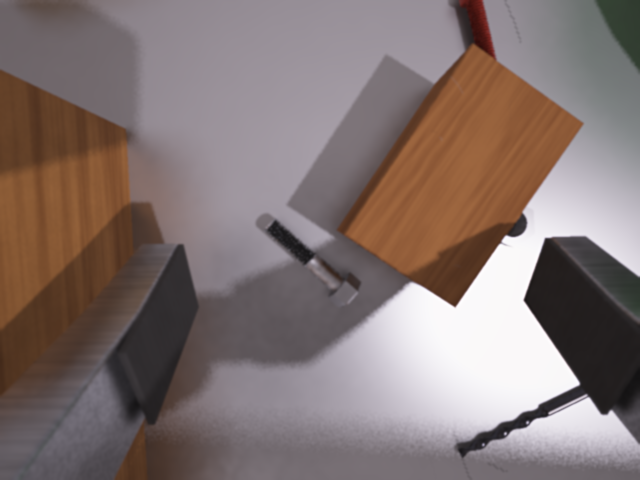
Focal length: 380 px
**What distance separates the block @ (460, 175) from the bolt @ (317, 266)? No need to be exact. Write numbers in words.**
forty-eight millimetres

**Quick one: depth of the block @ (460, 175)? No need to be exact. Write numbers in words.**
ninety-four millimetres

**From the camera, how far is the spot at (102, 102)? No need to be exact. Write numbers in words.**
one hundred nineteen millimetres

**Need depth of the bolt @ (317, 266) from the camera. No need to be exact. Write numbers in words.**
one hundred sixteen millimetres

